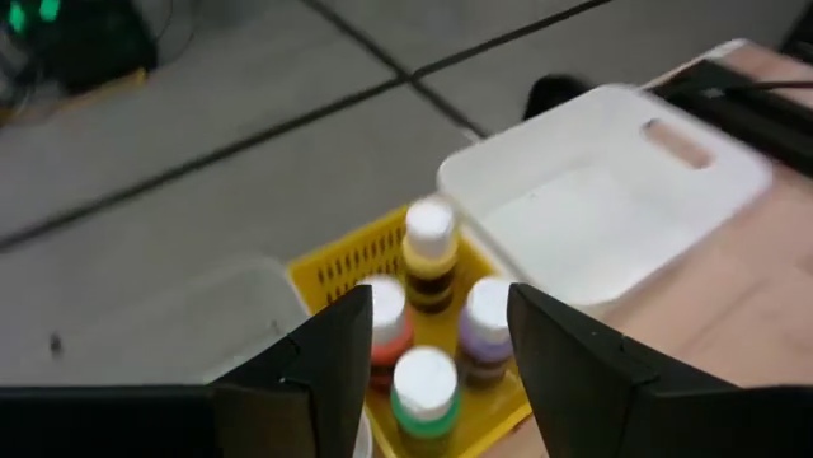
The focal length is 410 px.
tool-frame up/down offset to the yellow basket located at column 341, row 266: Down: 6.5 cm
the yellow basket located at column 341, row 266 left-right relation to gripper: Left
